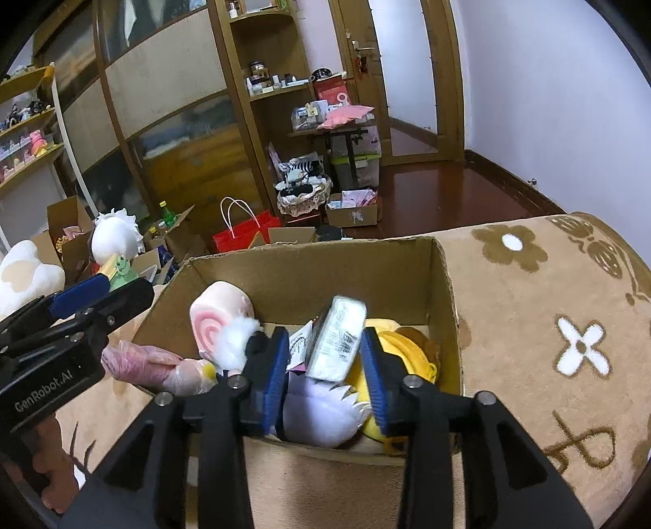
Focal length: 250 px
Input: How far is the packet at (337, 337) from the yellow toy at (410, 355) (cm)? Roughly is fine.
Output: 5
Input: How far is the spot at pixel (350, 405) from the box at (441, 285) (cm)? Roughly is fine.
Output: 10
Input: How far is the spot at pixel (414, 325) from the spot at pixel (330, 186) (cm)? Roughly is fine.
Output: 110
